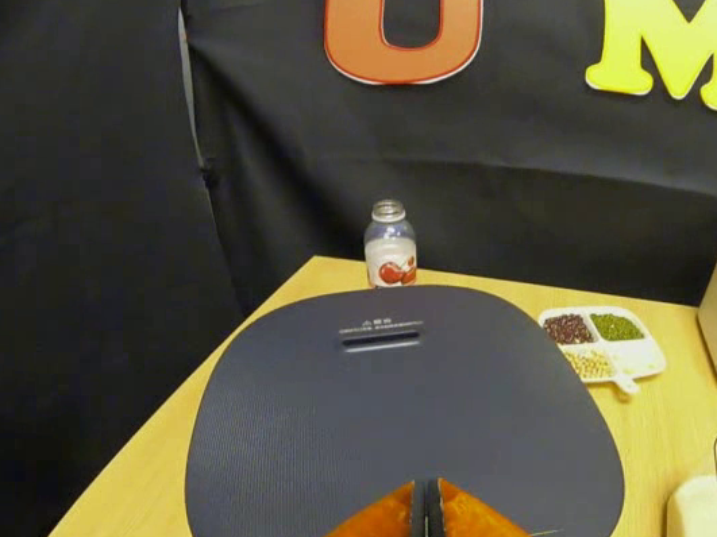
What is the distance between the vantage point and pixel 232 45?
67.3 centimetres

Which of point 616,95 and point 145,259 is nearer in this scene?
point 616,95

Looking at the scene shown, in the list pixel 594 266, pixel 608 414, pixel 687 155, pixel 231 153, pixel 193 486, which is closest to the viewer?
pixel 193 486

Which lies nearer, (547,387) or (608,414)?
(547,387)

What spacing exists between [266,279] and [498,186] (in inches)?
20.43

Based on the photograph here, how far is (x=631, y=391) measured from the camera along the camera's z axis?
0.369 meters

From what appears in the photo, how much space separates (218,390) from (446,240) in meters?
0.565

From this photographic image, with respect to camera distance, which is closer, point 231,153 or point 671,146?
point 671,146

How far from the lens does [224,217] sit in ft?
2.830

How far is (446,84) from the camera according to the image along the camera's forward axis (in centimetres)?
59.4

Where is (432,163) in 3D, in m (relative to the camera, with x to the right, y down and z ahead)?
(0.112, -0.190, 0.659)

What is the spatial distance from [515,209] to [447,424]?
1.800 feet

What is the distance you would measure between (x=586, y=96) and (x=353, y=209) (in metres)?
0.438

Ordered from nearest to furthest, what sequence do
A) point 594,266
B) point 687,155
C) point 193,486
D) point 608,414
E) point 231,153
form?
1. point 193,486
2. point 608,414
3. point 687,155
4. point 594,266
5. point 231,153

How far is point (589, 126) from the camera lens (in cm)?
54.3

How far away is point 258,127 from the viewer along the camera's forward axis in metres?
0.740

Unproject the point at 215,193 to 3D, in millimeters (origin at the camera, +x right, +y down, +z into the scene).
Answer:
(-298, -174, 843)

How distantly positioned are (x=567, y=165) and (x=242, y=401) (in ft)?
1.934

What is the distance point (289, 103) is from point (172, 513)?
0.688m

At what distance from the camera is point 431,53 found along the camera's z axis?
0.579 m

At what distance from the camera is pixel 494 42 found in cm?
53.8

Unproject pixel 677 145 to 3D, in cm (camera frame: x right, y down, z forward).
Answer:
(46.5, -22.8, 49.7)

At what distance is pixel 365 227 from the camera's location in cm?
75.7
